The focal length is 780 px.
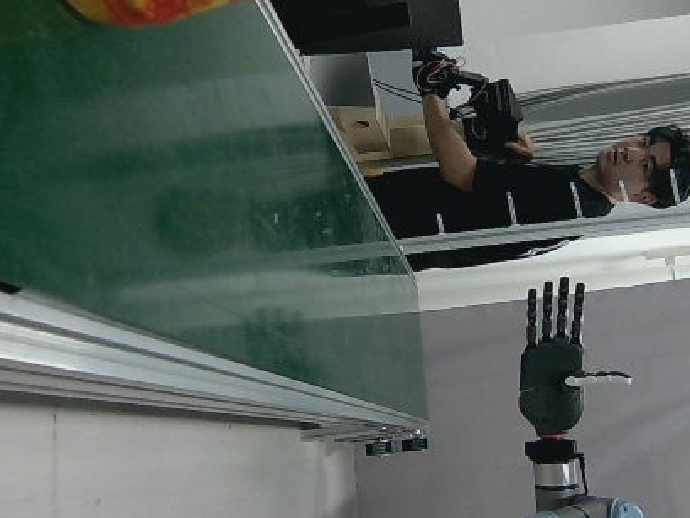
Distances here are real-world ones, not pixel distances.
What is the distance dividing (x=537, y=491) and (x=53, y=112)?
4.039 feet

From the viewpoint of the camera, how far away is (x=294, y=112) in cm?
60.3

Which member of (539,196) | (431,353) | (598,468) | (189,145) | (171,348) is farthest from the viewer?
(539,196)

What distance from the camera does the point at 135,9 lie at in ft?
0.904

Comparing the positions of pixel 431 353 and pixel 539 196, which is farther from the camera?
pixel 539 196

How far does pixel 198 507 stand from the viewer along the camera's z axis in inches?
34.05

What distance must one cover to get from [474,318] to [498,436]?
0.871 ft

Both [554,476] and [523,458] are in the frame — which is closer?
[554,476]

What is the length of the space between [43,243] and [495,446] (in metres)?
1.549

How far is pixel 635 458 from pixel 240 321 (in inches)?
55.76

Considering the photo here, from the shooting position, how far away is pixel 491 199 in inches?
75.35

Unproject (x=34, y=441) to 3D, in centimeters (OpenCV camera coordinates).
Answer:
(-22.5, 13.3, 59.3)

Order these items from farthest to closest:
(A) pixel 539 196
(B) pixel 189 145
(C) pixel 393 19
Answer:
(A) pixel 539 196 → (C) pixel 393 19 → (B) pixel 189 145

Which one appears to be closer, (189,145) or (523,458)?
(189,145)

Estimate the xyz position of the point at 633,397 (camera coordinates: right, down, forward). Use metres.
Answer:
(0.625, 0.301, 1.634)

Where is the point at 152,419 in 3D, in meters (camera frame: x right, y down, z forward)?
(-0.187, 0.157, 0.785)

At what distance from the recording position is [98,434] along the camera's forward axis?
68.2cm

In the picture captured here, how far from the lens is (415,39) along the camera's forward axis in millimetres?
1483

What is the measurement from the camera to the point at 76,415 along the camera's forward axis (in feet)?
2.143

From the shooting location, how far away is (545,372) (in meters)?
1.295

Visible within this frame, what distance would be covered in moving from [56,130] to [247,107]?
22.2 cm

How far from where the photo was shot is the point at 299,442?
1298 millimetres

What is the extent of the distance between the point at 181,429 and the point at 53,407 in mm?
244
